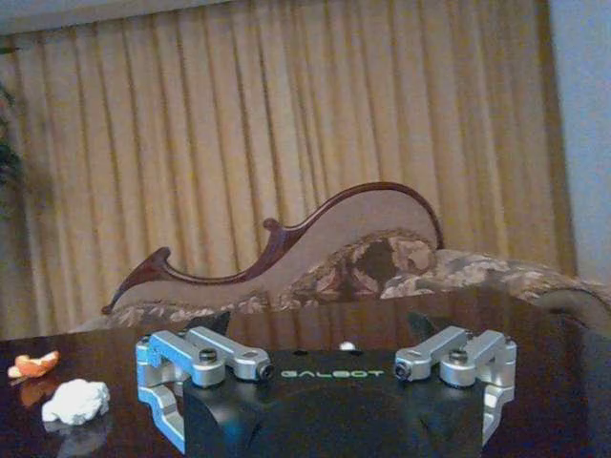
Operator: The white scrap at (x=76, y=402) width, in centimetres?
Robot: ~4.3 cm.
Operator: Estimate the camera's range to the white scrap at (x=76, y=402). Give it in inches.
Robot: ~13.2 in.
